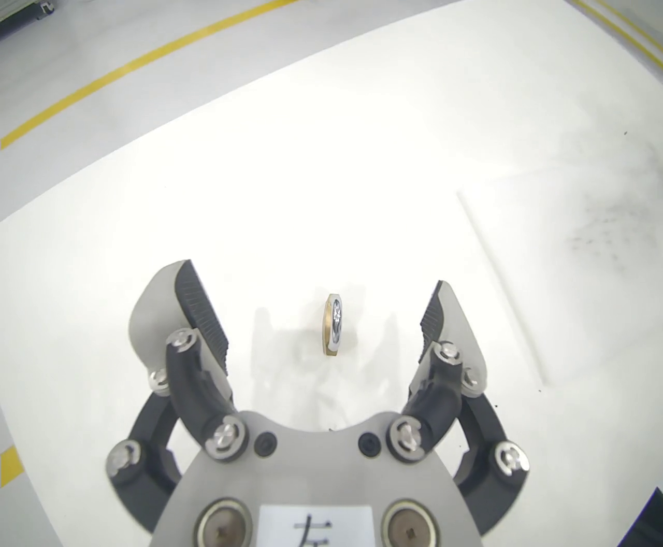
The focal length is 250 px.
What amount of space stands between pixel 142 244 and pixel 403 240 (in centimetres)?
25.1

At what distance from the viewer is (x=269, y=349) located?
0.21 meters

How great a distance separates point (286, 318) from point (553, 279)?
0.855 feet

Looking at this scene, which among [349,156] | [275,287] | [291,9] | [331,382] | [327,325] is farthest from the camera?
[291,9]

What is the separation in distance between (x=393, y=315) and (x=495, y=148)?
23.1 cm

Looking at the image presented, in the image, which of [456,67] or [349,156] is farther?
[456,67]

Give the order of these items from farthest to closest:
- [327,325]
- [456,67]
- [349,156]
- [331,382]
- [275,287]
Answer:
[456,67] > [349,156] > [275,287] > [331,382] > [327,325]

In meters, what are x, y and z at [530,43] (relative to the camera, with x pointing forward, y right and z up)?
(0.330, 0.314, 0.349)

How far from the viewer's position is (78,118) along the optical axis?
3.878 feet

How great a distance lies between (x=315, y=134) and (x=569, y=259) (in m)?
0.30

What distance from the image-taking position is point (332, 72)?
29.9cm

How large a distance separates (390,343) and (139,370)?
0.705 ft

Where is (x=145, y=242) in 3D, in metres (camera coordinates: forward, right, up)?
(0.232, -0.171, 0.031)

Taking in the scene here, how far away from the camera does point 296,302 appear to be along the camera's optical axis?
0.22 m

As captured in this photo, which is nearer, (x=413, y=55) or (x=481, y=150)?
(x=481, y=150)

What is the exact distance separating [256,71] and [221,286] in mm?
1529

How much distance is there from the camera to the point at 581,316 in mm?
222

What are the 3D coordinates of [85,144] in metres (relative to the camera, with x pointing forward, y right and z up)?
(1.137, -1.181, 0.647)

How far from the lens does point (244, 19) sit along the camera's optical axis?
1.39 metres

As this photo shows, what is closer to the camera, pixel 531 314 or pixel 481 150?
pixel 531 314

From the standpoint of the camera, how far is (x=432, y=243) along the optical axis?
0.24 meters

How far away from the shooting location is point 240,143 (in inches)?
10.49

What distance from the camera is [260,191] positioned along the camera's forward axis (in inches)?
9.86
